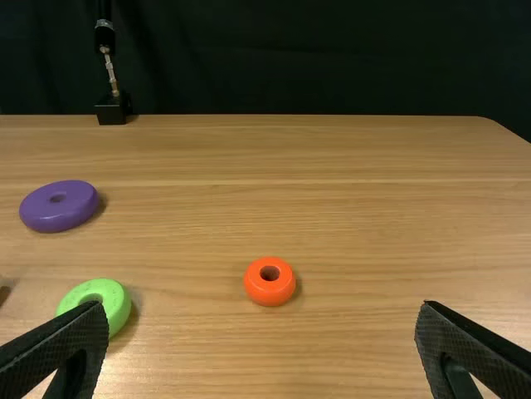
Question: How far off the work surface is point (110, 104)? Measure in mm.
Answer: Its height is 34 mm.

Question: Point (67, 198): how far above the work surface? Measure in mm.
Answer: Its height is 20 mm.

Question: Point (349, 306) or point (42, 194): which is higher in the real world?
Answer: It's point (42, 194).

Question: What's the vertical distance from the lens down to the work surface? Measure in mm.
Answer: It's 229 mm up.

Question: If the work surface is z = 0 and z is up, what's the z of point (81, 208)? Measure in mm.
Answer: It's 17 mm up.

